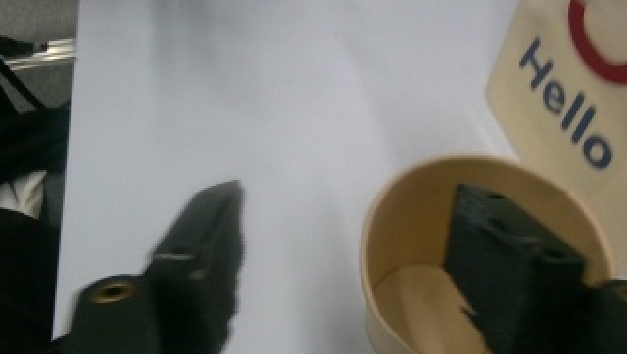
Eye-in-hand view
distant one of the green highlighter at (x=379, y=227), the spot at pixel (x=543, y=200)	not in the image
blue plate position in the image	not in view
